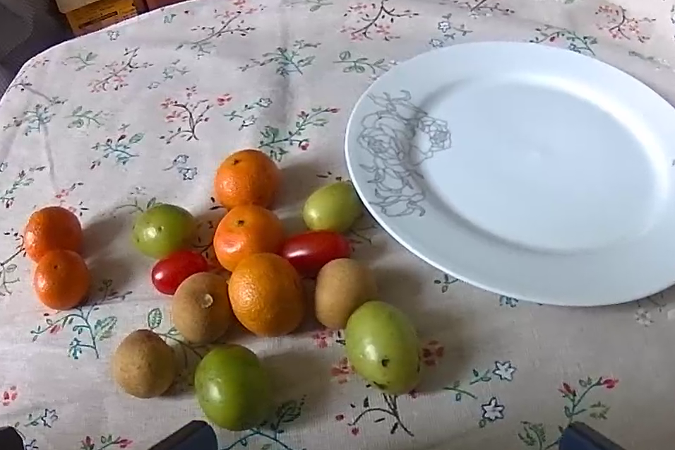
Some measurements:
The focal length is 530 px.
(1) Depth-wise, which is further back, the green fruit at [380, 336] or the white plate?
A: the white plate
B: the green fruit
Solution: A
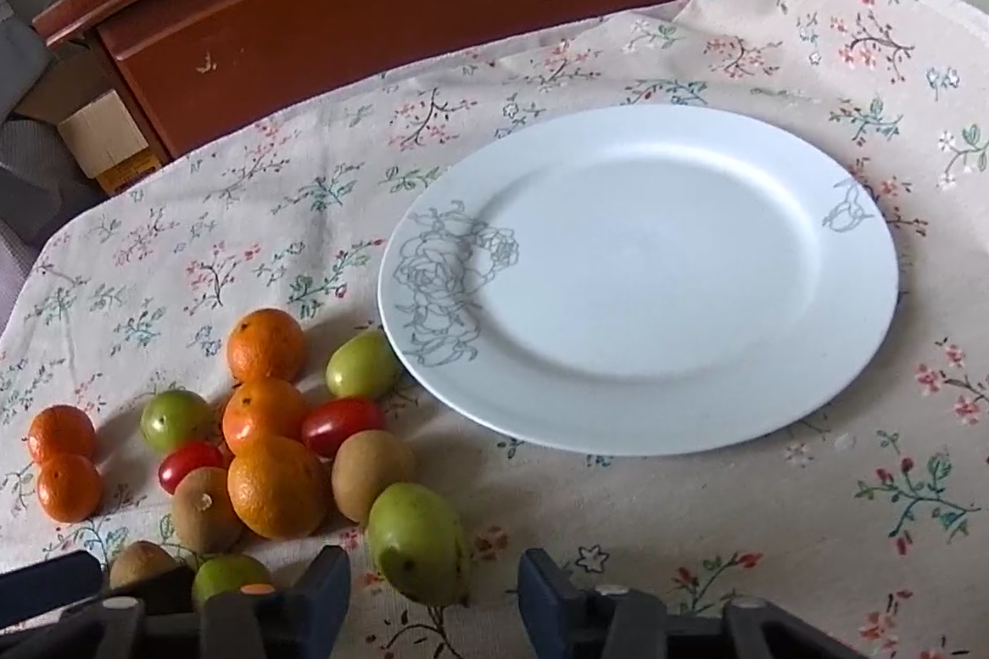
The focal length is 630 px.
(2) Depth-wise, which is further back, the green fruit at [418, 545] or the plate?
A: the green fruit
B: the plate
Solution: B
